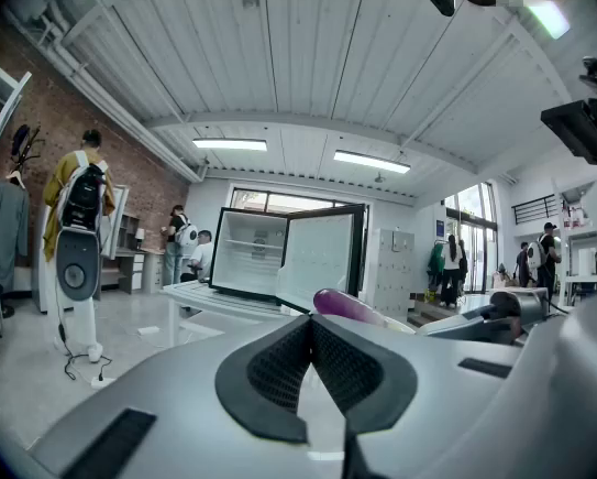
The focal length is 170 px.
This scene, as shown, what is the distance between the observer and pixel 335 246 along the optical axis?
25.04 inches

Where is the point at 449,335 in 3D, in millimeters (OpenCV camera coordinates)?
(161, 106, 127)

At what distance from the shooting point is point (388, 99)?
1.425 meters

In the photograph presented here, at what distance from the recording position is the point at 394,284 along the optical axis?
3161 millimetres

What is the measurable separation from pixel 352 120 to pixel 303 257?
7.151 ft

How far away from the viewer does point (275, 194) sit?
13.120 ft

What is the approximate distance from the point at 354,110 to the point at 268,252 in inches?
81.07

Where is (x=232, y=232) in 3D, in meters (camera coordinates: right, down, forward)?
(-0.431, -0.042, 1.049)

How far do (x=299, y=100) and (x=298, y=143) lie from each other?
888mm

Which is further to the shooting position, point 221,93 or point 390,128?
point 390,128

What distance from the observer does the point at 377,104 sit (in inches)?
60.45

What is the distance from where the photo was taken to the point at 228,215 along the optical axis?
93.5 cm

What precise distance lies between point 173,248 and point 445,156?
192.76 inches

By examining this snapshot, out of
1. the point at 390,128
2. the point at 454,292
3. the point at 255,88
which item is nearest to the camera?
the point at 255,88

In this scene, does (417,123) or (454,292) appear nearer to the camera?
(417,123)

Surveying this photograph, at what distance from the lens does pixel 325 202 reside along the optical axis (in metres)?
3.945

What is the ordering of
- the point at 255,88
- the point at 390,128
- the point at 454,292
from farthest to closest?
1. the point at 454,292
2. the point at 390,128
3. the point at 255,88

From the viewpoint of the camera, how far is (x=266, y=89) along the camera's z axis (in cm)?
157.7

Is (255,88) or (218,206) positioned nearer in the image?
(255,88)

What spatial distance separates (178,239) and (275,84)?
275.3 cm

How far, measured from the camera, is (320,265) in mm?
675

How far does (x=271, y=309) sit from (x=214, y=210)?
3.838 meters

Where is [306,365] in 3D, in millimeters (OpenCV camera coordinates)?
(5, 87, 100)
